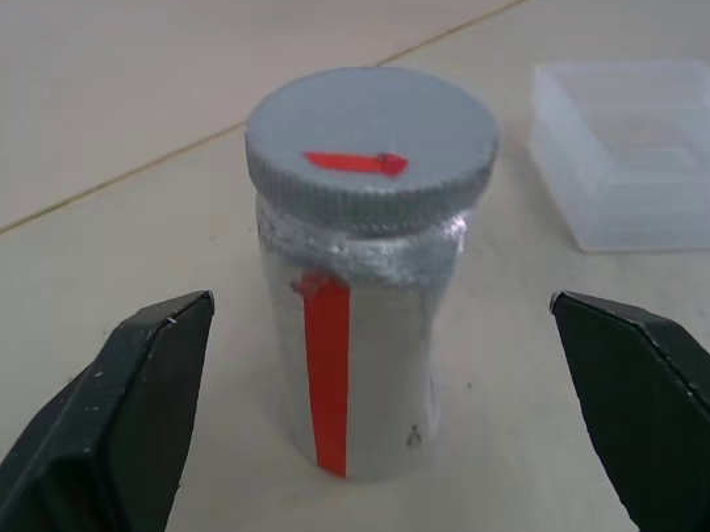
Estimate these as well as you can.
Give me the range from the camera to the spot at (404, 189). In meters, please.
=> 0.085 m.
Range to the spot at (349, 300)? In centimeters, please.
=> 9.8 cm.
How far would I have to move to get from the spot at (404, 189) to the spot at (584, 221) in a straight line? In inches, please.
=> 6.3 in.
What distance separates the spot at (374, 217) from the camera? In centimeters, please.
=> 8.7 cm.
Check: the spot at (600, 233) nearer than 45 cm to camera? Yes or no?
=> Yes.
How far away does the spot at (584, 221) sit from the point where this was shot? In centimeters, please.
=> 21.9 cm.
